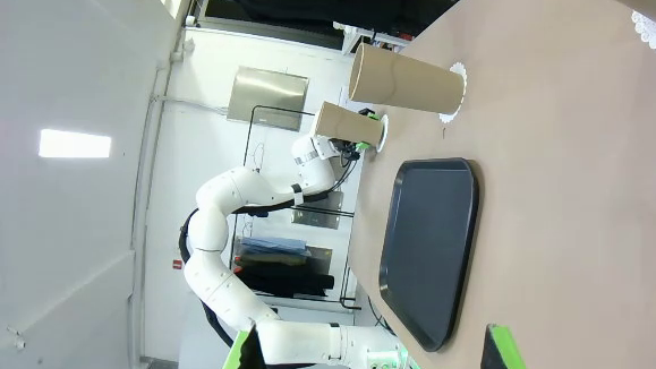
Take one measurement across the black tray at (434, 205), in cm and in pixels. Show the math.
True size ≈ 26.1 cm
Edge pixels: (412, 332), (442, 160)
Size in pixels = √((442 - 412)² + (332 - 160)²) = 175 px
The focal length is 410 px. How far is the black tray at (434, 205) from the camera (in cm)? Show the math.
Depth = focal length × true size / size in pixels = 410 × 26.1 / 175 = 61.1 cm
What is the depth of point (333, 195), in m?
4.395
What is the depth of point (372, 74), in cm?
53.1
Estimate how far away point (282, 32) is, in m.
4.186
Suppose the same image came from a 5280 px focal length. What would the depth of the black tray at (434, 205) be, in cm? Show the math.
Depth = focal length × true size / size in pixels = 5280 × 26.1 / 175 = 787.5 cm
